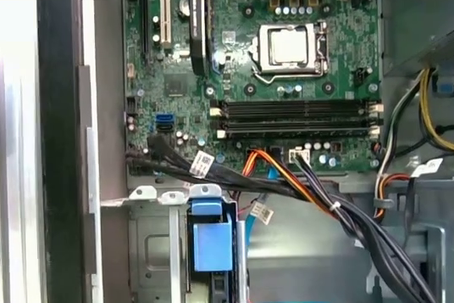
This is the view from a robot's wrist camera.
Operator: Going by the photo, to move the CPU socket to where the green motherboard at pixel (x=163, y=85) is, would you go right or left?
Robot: left
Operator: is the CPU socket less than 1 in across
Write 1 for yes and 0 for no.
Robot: 0
